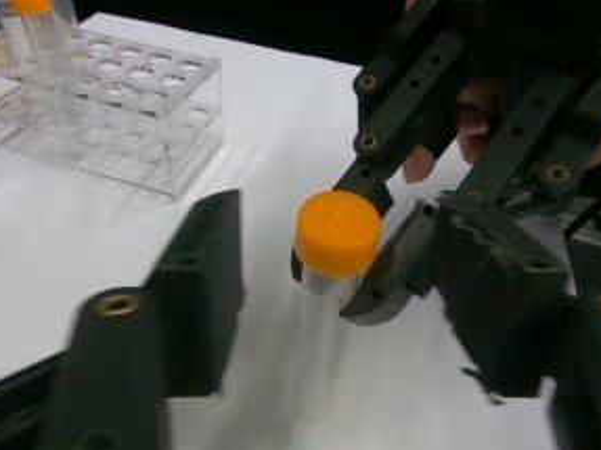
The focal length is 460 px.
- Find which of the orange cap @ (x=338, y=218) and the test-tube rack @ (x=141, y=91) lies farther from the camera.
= test-tube rack
